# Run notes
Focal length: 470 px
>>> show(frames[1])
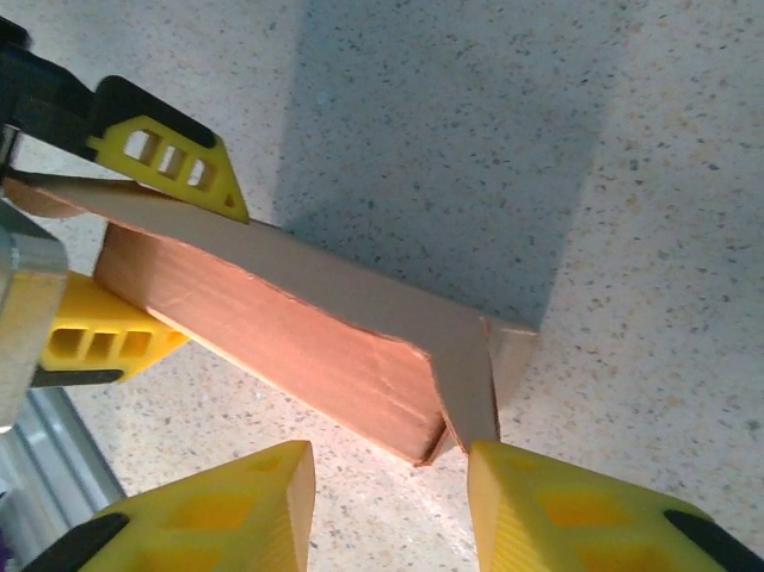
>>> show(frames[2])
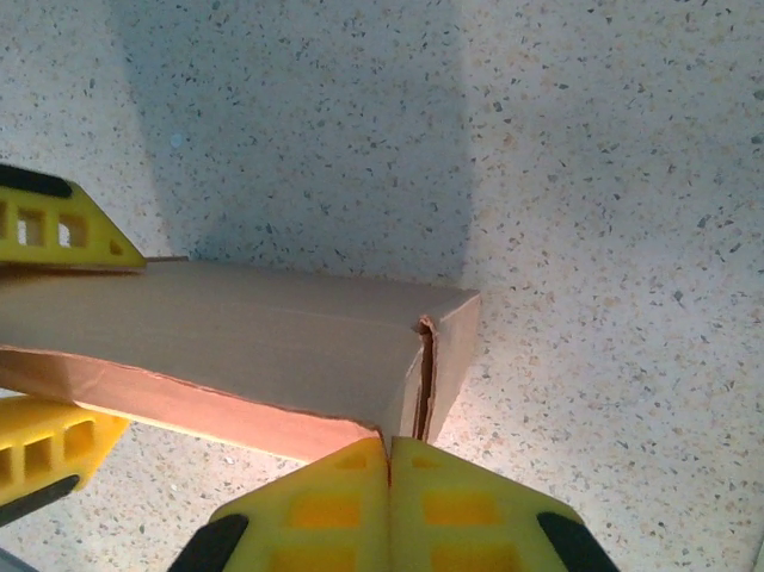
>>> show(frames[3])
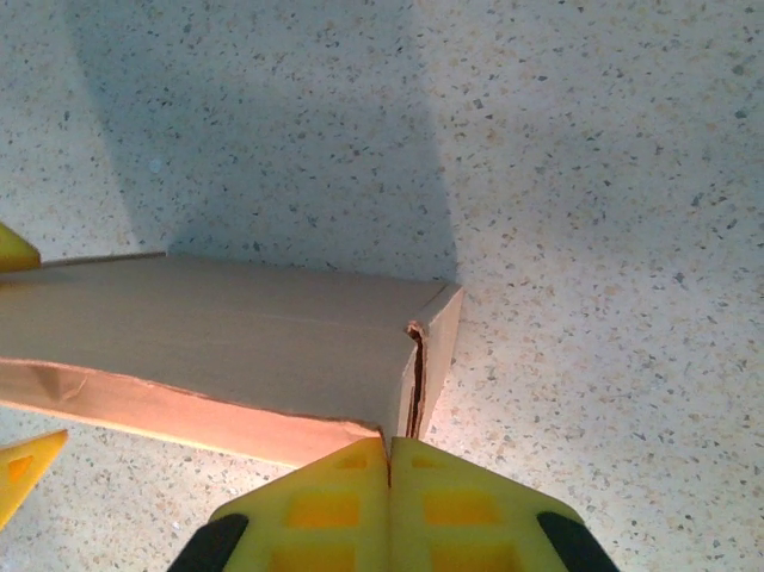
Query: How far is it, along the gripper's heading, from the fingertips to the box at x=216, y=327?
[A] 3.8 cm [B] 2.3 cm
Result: [A] 3.8 cm
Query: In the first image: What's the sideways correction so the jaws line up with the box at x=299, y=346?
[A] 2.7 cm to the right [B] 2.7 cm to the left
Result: [B] 2.7 cm to the left
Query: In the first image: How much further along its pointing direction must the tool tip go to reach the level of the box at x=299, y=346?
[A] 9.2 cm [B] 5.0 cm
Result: [B] 5.0 cm
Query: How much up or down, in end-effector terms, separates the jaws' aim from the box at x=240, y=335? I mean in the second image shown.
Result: 0.9 cm up
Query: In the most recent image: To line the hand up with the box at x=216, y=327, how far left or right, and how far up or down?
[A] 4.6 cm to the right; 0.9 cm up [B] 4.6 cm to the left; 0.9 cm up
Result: [B] 4.6 cm to the left; 0.9 cm up
